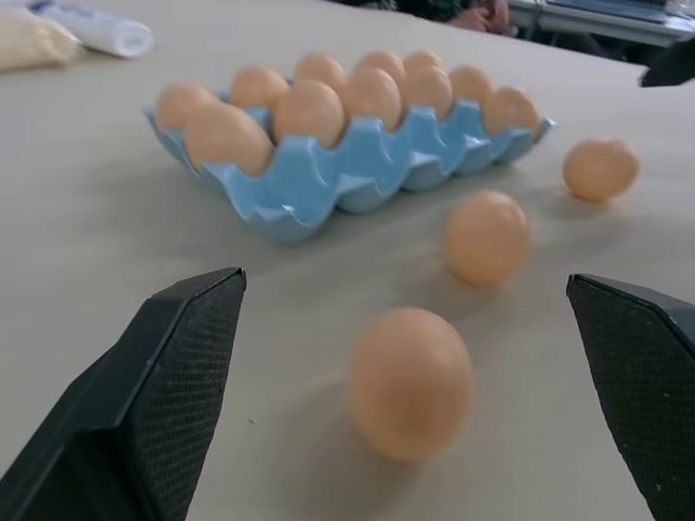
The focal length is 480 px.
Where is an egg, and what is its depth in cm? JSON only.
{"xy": [411, 381], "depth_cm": 13.3}
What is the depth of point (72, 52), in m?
0.40
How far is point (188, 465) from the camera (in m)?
0.07
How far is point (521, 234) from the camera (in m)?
0.21
